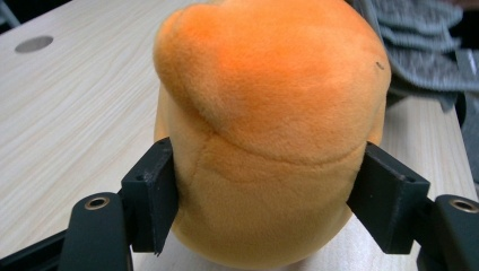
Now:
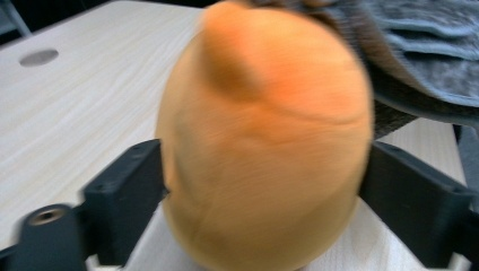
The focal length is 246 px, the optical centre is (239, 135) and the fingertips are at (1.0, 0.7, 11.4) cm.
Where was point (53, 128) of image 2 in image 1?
[55, 110]
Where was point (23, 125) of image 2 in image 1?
[25, 109]
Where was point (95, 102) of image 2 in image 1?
[95, 83]
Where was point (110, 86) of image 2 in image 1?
[108, 68]
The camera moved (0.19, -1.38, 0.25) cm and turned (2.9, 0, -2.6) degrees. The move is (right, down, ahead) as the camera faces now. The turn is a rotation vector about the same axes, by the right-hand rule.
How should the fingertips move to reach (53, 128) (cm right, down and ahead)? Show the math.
In image 1: (55, 110)
Lens distortion: small
Without the rotation = (55, 110) rotated by (-2.9, 0, 2.6) degrees = (57, 114)
Shift in y = 114 - 128 = -14 px
Pixels from centre = 114 - 135 = -21 px
Depth = (focal length * move down - pixels from centre * move ahead) / shift = (246 * (-1.38) - (-21) * 0.25) / (-14) = (-339.48 - (-5.25)) / (-14) = -334.23 / (-14) = 23.9 cm
Right of the camera ≈ -18.3 cm
Down from the camera ≈ -0.7 cm
From the fingertips = (right, down, depth) - fingertips = (-18.3, -0.7, 23.9) - (1.0, 0.7, 11.4) = (-19.3, -1.4, 12.5) cm
If I closed now, would that point be between the fingertips? no
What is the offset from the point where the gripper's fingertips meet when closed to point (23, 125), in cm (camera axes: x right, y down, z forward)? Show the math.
In image 1: (25, 109)
Lens distortion: small
Without the rotation = (25, 109) rotated by (-2.9, 0, 2.6) degrees = (27, 112)
Shift in y = 112 - 125 = -13 px
Pixels from centre = 112 - 135 = -23 px
Depth = (focal length * move down - pixels from centre * move ahead) / shift = (246 * (-1.38) - (-23) * 0.25) / (-13) = (-339.48 - (-5.75)) / (-13) = -333.73 / (-13) = 25.7 cm
Right of the camera ≈ -22.9 cm
Down from the camera ≈ -1.0 cm
From the fingertips = (right, down, depth) - fingertips = (-22.9, -1.0, 25.7) - (1.0, 0.7, 11.4) = (-23.9, -1.7, 14.3) cm
If I closed now, would that point be between the fingertips? no
